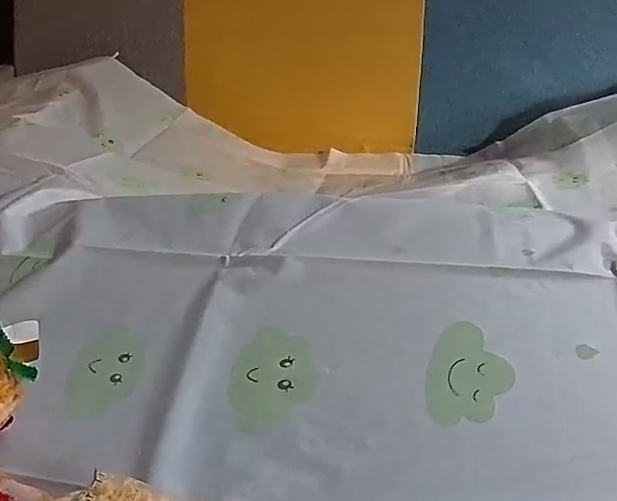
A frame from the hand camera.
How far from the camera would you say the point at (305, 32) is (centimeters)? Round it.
87 cm
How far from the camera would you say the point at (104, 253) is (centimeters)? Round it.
39 cm
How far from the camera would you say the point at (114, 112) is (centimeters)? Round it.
79 cm
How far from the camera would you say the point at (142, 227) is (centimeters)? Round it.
41 cm
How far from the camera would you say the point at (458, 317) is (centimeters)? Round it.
32 cm
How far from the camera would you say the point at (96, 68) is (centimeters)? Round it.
84 cm
